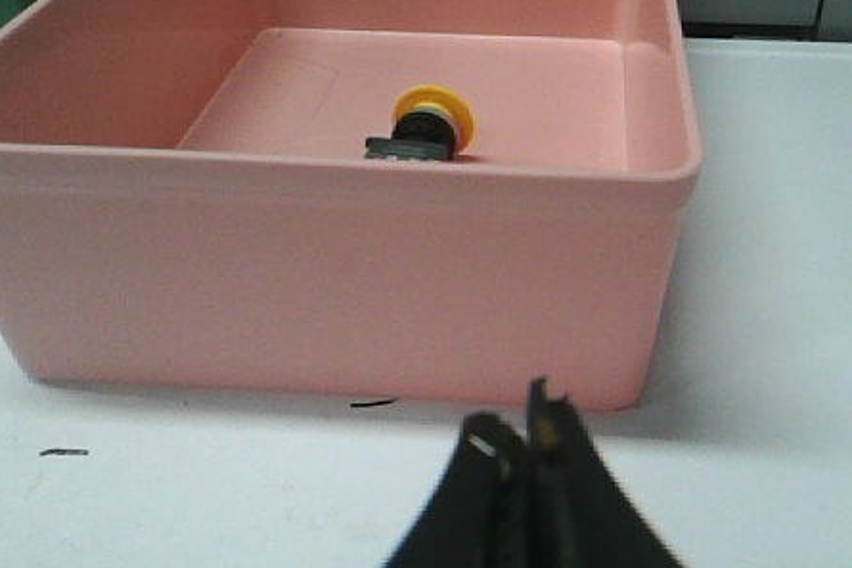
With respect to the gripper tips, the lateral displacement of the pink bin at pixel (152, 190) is 10.5cm left.
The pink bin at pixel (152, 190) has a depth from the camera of 27.0cm.
